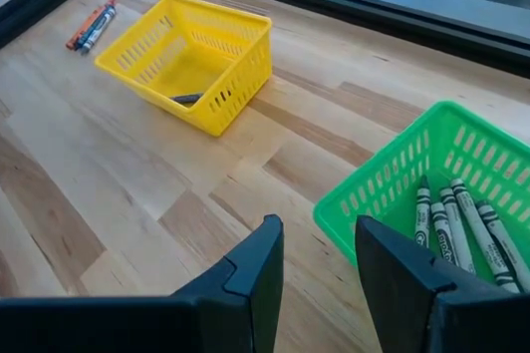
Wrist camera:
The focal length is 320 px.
* **tool tip to the grey crayon seen at [489, 216]:** 0.149 meters
* **the yellow bin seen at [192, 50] forward offset from fingertips along the gripper's axis:** 0.305 meters
* **alignment offset from the gripper's centerline to the yellow bin:** 0.129 meters left; 0.058 meters up
